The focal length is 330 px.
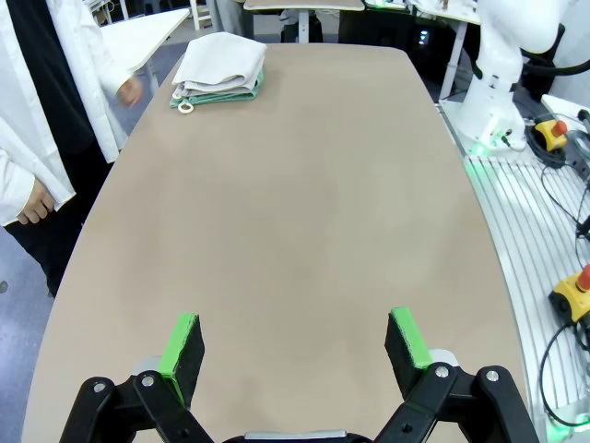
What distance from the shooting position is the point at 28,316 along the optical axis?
48.89 inches

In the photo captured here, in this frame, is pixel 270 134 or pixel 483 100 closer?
pixel 270 134

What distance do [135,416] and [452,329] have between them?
0.35m

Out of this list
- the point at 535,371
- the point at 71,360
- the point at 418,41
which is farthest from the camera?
the point at 418,41

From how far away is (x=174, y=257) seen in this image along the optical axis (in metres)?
0.41

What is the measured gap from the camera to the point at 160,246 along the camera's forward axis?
41.7cm

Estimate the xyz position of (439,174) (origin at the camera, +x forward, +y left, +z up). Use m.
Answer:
(0.490, -0.229, 0.082)

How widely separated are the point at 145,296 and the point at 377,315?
0.899 ft

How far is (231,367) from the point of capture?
1.061 ft

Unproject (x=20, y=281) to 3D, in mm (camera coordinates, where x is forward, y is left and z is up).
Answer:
(1354, 1471, -290)

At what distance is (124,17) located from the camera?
266.7 centimetres

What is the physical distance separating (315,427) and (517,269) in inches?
19.47

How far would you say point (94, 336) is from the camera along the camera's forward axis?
33.9 centimetres

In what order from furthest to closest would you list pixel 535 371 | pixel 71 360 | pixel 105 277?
1. pixel 535 371
2. pixel 105 277
3. pixel 71 360

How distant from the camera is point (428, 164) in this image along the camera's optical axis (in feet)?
1.65

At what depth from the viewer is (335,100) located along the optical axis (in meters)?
0.61

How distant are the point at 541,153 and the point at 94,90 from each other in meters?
1.10

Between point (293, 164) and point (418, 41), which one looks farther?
point (418, 41)

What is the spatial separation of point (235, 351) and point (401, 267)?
0.714 feet

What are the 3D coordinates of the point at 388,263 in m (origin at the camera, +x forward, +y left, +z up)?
(0.396, -0.115, -0.044)

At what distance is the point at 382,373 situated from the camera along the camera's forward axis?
12.46 inches

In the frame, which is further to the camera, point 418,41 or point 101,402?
point 418,41

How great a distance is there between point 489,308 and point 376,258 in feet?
0.52
